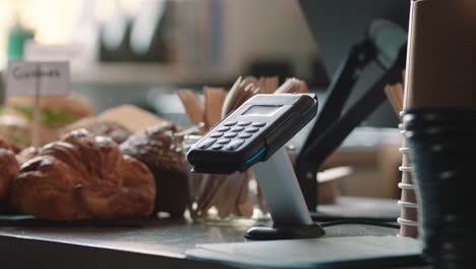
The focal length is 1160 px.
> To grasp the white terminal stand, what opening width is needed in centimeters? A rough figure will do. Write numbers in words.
Eight centimetres
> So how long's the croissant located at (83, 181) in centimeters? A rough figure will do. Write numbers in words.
Fifteen centimetres
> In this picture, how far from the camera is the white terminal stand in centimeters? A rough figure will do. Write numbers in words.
One hundred five centimetres
